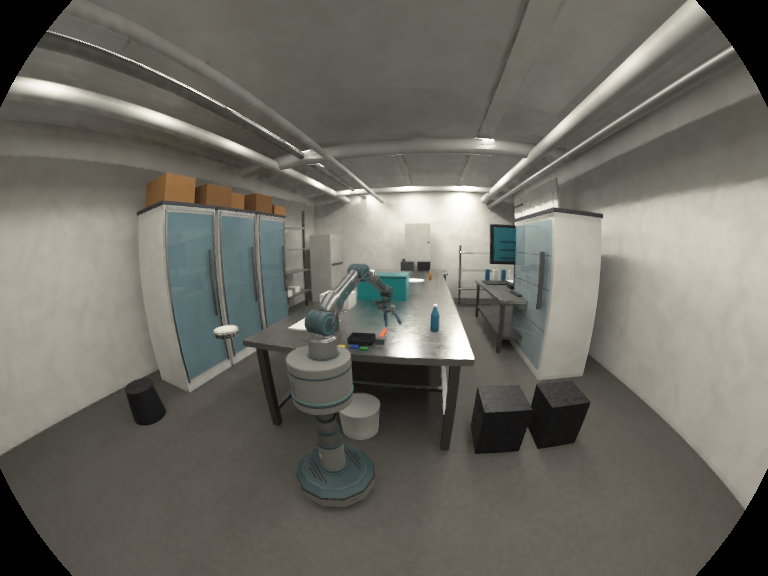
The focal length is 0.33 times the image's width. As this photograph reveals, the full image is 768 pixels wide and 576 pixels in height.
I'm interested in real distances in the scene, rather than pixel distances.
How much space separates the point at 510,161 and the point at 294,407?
17.957ft

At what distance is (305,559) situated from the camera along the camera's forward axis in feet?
2.54

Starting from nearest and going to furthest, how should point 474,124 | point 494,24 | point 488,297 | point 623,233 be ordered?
point 494,24, point 623,233, point 474,124, point 488,297

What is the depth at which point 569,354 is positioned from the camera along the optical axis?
8.189 feet

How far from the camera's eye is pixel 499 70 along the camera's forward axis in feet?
5.39

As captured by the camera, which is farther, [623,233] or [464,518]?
[623,233]

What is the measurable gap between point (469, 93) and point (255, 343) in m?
3.26

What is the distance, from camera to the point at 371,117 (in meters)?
2.88

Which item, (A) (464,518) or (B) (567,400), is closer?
(A) (464,518)

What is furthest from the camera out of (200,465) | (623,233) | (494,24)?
(623,233)

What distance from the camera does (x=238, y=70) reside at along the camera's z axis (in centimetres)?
148.4

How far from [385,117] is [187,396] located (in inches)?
169.22

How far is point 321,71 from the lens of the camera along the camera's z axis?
1.79 metres

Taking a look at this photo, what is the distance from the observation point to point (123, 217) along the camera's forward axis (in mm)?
2018

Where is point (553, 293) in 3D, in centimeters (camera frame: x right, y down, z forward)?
(190.4, 6.2, 243.9)

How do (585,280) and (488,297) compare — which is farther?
(488,297)

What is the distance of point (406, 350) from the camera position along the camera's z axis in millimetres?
1649

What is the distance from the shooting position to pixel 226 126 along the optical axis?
2.51 m

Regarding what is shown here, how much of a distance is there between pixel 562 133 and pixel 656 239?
160.2cm

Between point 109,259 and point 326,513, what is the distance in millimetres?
3657

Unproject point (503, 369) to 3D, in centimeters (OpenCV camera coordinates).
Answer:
(158.0, 107.8, 301.4)

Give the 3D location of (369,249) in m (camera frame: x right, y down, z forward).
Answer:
(-0.450, -1.196, 7.874)

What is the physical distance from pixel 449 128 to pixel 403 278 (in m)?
2.33
